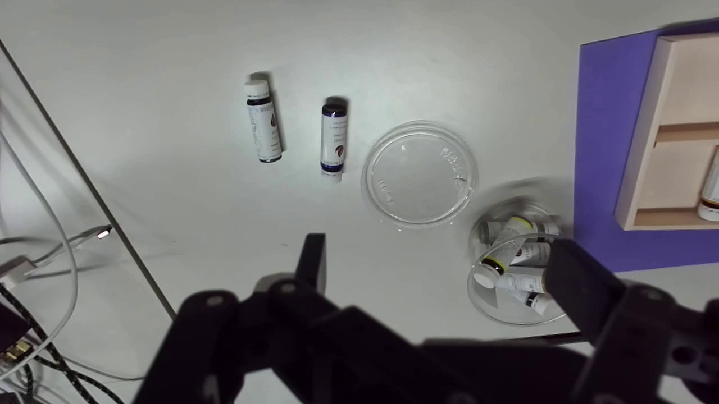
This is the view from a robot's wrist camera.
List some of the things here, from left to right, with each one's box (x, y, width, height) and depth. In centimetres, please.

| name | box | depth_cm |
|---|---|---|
| black braided cable | [23, 365, 11, 33] | 67.1 |
| small labeled vial | [244, 80, 38, 83] | 39.2 |
| small labeled vial | [320, 103, 28, 79] | 38.4 |
| clear plastic lid | [362, 121, 115, 106] | 43.0 |
| clear plastic container | [467, 233, 98, 93] | 41.9 |
| small labeled vial | [473, 215, 61, 73] | 38.8 |
| small labeled vial | [478, 221, 82, 23] | 43.3 |
| small labeled vial | [496, 266, 51, 27] | 40.8 |
| small labeled vial | [508, 290, 49, 25] | 41.0 |
| purple mat | [574, 19, 145, 253] | 36.5 |
| wooden box | [615, 33, 104, 197] | 37.4 |

